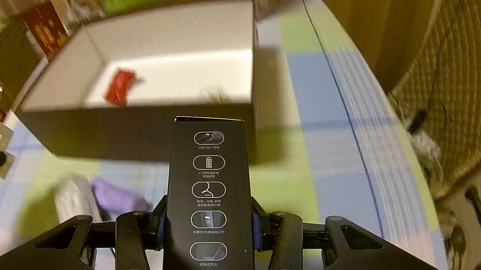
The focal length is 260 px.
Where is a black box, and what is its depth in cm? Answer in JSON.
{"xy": [209, 195], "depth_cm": 10.6}
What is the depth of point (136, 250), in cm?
6.8
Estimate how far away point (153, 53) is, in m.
0.485
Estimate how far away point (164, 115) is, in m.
0.252
